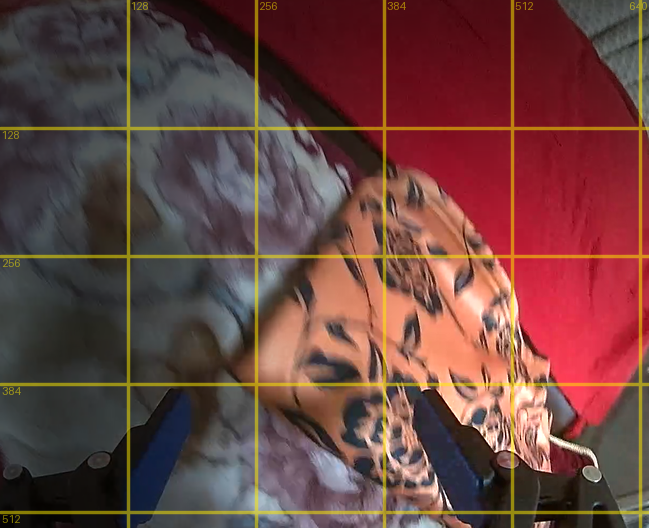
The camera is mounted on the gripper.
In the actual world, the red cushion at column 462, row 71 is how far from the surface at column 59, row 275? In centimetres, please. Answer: 49.1cm
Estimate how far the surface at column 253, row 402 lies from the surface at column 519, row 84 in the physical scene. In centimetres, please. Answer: 53.5cm
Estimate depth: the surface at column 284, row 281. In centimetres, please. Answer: 19.8cm
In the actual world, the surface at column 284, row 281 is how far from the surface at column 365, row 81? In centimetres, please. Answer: 30.9cm
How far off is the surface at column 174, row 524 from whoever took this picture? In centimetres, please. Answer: 9.4cm
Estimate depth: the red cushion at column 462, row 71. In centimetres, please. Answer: 37.4cm
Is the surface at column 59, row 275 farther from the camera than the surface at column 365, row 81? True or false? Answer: False
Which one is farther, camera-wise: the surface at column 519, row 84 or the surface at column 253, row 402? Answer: The surface at column 519, row 84
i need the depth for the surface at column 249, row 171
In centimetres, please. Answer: 21.1cm
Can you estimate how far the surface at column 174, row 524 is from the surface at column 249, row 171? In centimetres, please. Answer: 20.6cm
